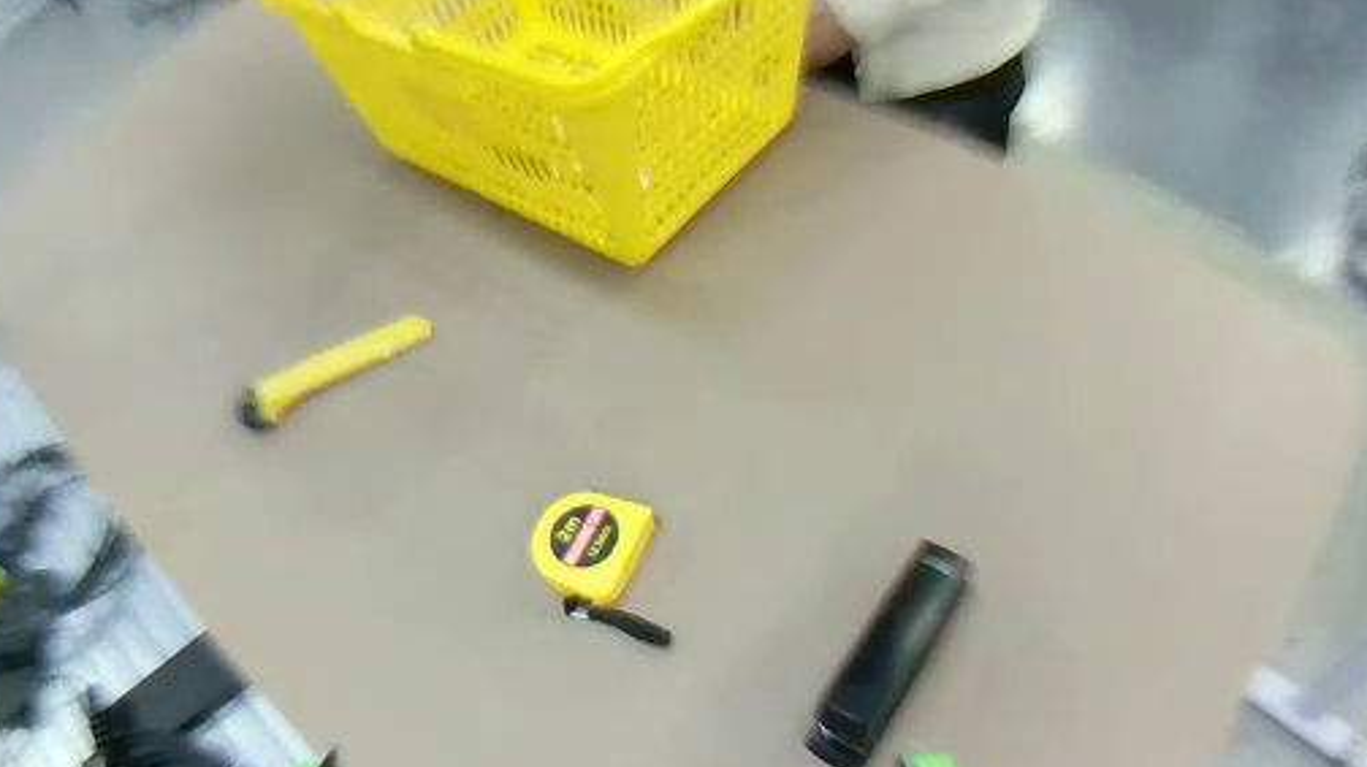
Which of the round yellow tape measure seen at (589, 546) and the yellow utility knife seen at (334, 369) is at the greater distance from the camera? the yellow utility knife
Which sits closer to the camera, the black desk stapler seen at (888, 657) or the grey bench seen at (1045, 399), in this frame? the black desk stapler
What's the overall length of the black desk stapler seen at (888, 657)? 0.121 meters
